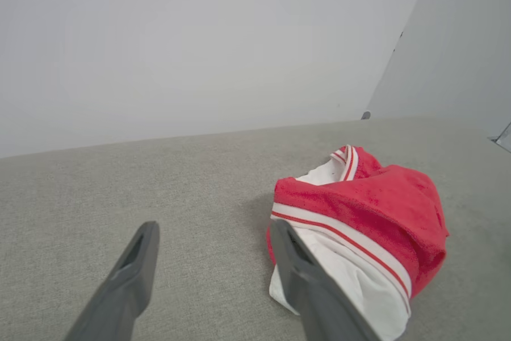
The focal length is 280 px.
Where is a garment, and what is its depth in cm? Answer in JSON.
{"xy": [360, 208], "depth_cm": 23.8}
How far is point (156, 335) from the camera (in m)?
0.228
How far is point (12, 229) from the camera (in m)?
0.297
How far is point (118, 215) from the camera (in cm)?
31.6
